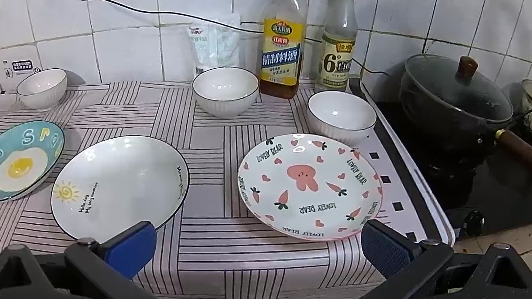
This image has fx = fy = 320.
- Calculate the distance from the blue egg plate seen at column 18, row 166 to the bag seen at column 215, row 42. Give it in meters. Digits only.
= 0.440
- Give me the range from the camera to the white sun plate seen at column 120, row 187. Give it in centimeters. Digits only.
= 44.1
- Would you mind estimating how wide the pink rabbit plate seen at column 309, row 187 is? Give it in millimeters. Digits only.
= 199
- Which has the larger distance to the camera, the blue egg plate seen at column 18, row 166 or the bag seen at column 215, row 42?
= bag
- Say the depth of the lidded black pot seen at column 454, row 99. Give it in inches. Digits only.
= 19.9
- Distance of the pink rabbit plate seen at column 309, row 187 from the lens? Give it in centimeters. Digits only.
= 46.0
